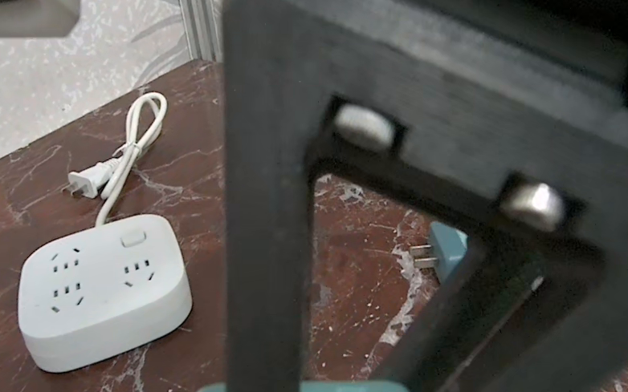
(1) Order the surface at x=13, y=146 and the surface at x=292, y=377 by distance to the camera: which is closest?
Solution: surface at x=292, y=377
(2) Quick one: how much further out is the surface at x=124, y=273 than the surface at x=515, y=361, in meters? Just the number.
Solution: 0.279
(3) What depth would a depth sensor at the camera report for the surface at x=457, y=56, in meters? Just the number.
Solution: 0.054
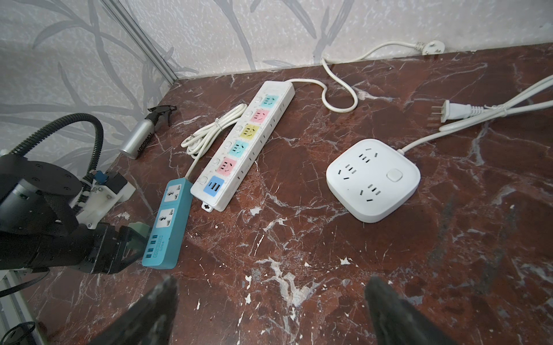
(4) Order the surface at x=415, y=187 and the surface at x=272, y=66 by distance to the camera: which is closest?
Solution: surface at x=415, y=187
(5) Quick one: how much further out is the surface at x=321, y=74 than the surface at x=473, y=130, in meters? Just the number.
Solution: 0.181
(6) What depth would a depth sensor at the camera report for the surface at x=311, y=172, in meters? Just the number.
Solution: 0.339
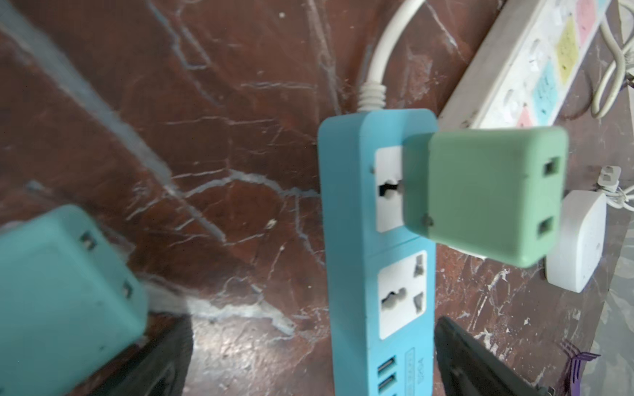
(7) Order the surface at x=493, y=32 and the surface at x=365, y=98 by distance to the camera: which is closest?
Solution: surface at x=365, y=98
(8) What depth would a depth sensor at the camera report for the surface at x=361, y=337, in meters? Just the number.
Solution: 0.114
